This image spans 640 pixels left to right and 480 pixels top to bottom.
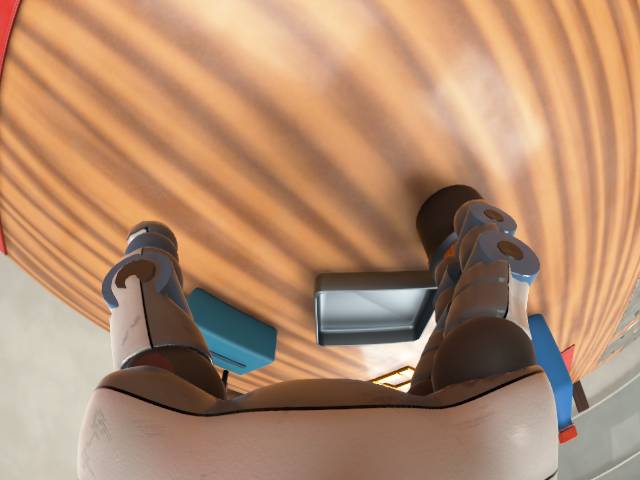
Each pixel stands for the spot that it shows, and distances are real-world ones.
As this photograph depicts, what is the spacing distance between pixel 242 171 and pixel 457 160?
164 mm

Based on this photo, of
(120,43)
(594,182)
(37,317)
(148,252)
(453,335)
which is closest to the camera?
(453,335)

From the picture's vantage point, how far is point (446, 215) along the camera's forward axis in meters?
0.18

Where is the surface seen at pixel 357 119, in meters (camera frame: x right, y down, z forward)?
(0.025, -0.080, 0.168)

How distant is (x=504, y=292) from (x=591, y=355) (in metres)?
1.33

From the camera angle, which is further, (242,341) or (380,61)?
(242,341)

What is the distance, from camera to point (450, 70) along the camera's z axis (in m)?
0.14

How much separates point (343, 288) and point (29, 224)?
16.78 inches

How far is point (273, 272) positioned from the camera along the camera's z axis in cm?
26.3

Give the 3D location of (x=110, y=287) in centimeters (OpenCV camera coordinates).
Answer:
(-6.5, 1.5, 6.6)

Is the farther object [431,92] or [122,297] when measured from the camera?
[431,92]

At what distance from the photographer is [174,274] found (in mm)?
77

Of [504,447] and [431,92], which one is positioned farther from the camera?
[431,92]

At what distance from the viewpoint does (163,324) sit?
0.06 meters

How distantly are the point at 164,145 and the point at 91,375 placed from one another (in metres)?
2.40

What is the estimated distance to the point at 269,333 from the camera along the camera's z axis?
0.31 m

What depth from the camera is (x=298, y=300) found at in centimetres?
29.2

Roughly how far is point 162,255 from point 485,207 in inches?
4.79

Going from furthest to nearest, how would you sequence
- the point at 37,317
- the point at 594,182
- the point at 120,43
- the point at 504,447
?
the point at 37,317, the point at 594,182, the point at 120,43, the point at 504,447

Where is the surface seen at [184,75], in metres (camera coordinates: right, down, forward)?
(-0.091, -0.110, 0.142)

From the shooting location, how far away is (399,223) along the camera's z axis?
0.735 feet

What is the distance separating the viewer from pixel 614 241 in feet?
0.78

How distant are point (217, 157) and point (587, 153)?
0.34 meters
